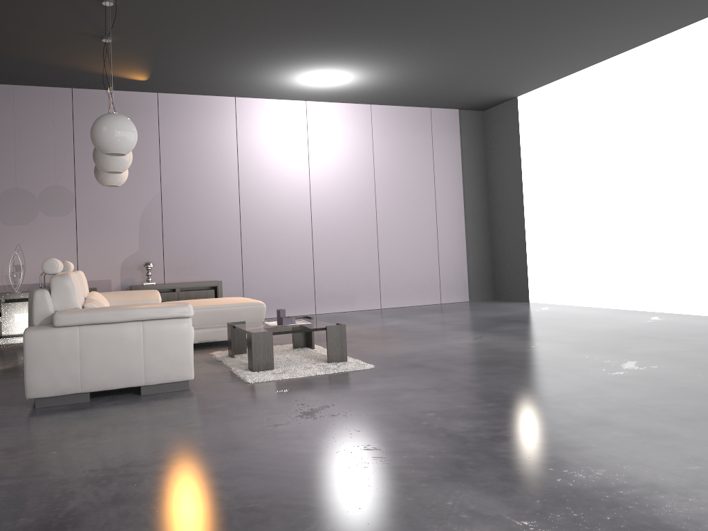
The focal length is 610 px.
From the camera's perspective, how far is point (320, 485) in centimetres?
209

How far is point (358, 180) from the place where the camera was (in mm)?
8862

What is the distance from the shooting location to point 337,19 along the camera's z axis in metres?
5.72

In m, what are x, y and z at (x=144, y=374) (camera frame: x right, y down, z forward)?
(-1.25, 0.83, 3.67)

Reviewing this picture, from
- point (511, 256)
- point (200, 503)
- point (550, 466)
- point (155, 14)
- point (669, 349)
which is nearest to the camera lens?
point (200, 503)

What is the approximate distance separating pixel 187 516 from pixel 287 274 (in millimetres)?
6540

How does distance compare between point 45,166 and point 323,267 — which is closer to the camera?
point 45,166

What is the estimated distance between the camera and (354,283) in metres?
8.75

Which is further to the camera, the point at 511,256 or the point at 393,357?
the point at 511,256

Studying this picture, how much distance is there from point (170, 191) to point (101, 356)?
4555 millimetres

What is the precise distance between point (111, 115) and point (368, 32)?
9.54 ft

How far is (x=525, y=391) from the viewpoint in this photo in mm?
3312

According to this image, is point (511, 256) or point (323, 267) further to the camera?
point (511, 256)

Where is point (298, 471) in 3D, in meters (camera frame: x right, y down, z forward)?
(-0.20, 0.86, 2.23)

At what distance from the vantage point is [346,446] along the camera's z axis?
2.49m

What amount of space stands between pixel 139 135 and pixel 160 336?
4730 millimetres

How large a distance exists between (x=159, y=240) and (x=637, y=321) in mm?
5608

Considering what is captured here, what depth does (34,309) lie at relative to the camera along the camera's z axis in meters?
3.62

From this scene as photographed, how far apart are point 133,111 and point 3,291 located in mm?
2637

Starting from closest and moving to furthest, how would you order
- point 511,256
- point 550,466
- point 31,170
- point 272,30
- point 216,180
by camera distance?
point 550,466 → point 272,30 → point 31,170 → point 216,180 → point 511,256

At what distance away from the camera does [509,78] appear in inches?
314

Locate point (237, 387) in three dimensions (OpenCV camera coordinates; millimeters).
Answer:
(-721, 942, 3790)

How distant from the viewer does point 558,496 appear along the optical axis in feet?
6.23
